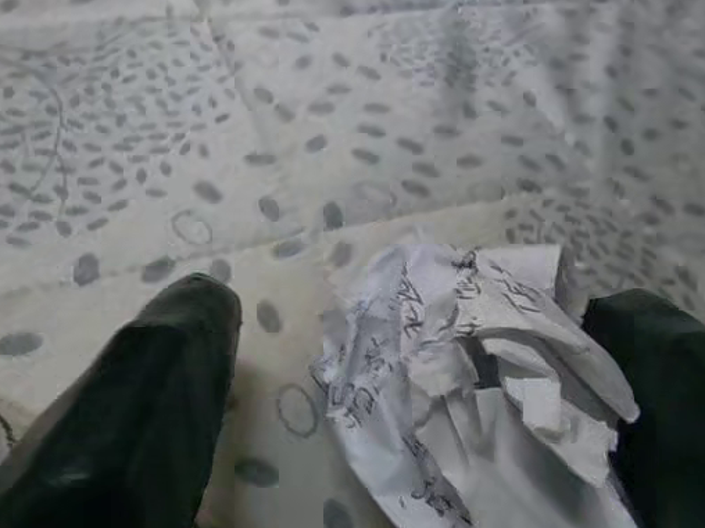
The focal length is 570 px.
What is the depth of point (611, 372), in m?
0.077
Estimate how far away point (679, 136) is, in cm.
20.0
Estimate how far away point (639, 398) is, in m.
0.079
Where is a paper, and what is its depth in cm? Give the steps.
Position in the image: (455, 361)
Edges: (353, 467), (637, 411)
Size in pixels = √((637 - 353)² + (467 - 411)²) = 289 px
True size ≈ 4.3 cm
Depth = focal length × true size / size in pixels = 570 × 4.3 / 289 = 8.5 cm
